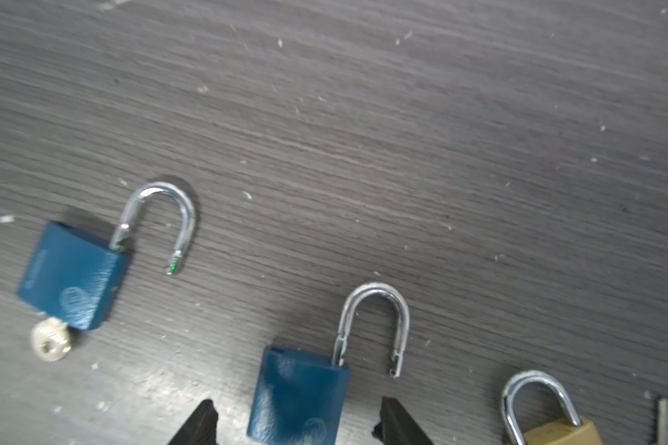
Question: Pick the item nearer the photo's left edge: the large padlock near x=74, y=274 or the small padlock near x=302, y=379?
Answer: The large padlock.

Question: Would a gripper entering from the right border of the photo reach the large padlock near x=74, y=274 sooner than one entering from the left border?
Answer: No.

